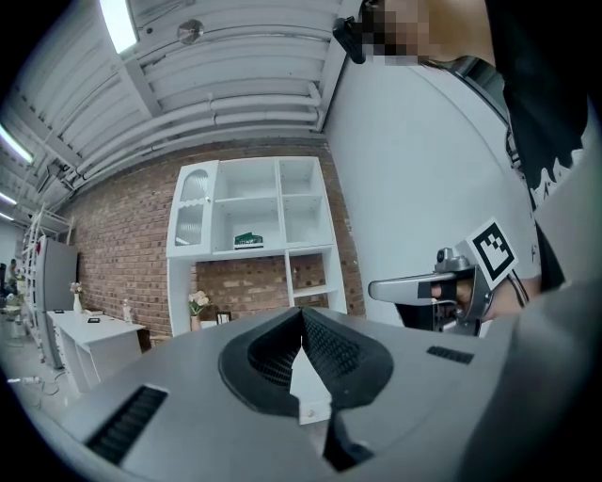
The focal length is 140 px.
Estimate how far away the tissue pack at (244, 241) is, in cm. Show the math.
Real size ≈ 15.7 cm
Edge pixels: (234, 241), (262, 241)
Size in pixels = 262 - 234 = 28 px
Depth = focal length * real size / size in pixels = 140 * 15.7 / 28 = 78.5 cm
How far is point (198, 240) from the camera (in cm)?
68.7
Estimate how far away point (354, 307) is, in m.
1.038
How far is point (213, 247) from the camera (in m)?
0.718
